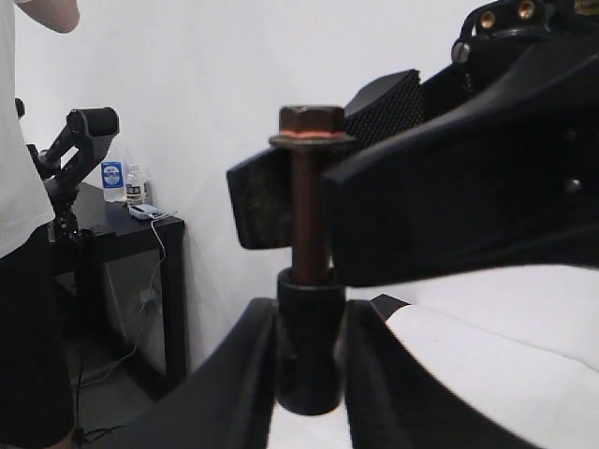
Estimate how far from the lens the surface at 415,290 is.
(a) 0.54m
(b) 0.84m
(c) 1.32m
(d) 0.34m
(b) 0.84m
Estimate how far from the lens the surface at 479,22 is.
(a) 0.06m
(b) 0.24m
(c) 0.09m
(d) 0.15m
(d) 0.15m
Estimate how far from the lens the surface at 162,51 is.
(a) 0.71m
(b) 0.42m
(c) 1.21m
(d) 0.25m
(c) 1.21m
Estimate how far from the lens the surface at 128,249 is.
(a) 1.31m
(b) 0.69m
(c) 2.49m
(a) 1.31m
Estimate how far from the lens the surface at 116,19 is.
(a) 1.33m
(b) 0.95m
(a) 1.33m
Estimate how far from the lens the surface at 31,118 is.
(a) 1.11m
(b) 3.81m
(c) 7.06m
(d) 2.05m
(d) 2.05m
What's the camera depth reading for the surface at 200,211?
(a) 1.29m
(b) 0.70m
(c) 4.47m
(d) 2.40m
(a) 1.29m
